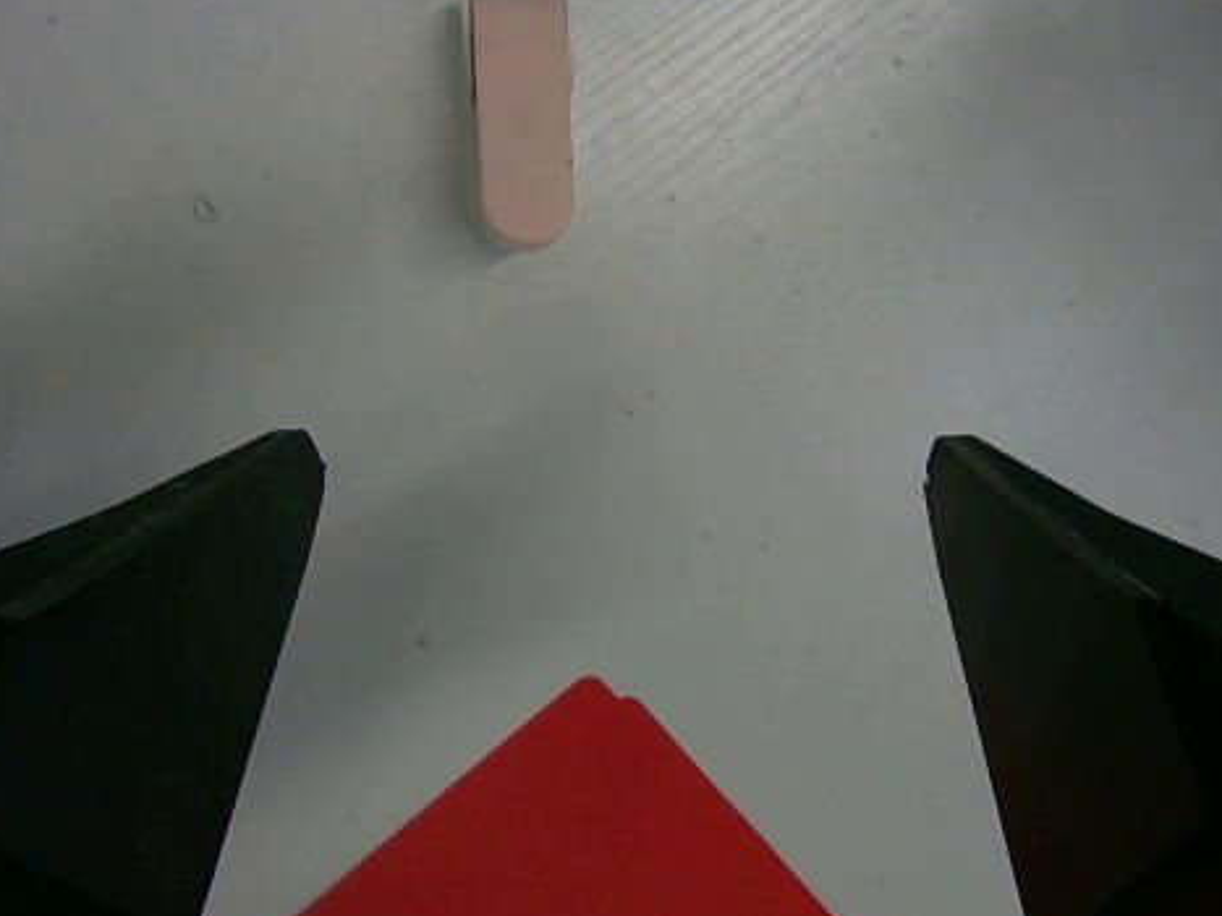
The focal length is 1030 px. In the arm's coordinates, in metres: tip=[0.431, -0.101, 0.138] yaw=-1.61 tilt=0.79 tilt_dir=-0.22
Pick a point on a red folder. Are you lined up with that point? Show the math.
Red folder: at (587, 838)
Where the gripper would land if lowered straight down: (552, 345)
Error right in the image ≈ 0.008 m
Error up in the image ≈ -0.149 m
Image right, in the arm's axes = (cos(yaw), sin(yaw)) = (cos(-1.61), sin(-1.61)) = (-0.039, -0.999)
Image up, in the arm's axes = (-sin(yaw), cos(yaw)) = (0.999, -0.039)
Move = error right × image right + error up × image up = 0.008 × (-0.039, -0.999) + (-0.149) × (0.999, -0.039) = (-0.149, -0.002) m
Target = tip + move = (0.431, -0.101) + (-0.149, -0.002) = (0.282, -0.103) m
Distance to move = √((-0.149)² + (-0.002)²) = 0.149 m
Lined up (within 0.02 m)? 0.149 ≥ 0.02, so no
